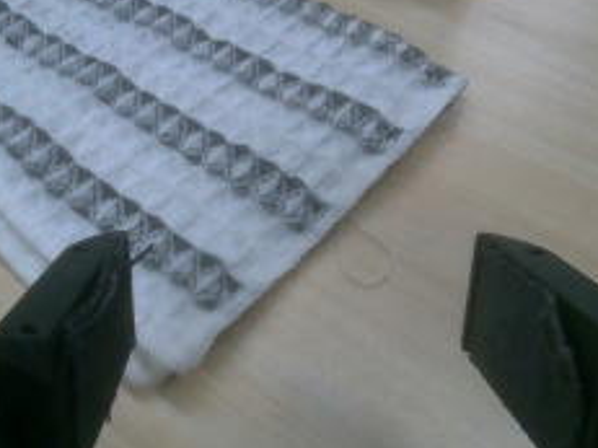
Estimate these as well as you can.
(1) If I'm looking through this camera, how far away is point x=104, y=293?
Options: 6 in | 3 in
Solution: 3 in
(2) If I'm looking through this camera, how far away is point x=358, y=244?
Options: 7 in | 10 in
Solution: 7 in
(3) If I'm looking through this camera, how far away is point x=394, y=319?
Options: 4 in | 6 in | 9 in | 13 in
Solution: 6 in
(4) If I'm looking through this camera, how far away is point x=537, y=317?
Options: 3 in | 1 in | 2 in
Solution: 3 in
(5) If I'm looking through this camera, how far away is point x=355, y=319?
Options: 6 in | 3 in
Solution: 6 in
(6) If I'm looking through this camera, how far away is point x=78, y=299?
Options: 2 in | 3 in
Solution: 3 in
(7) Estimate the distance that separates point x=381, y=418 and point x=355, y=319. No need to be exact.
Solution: 1 in
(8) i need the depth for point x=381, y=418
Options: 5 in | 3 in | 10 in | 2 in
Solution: 5 in
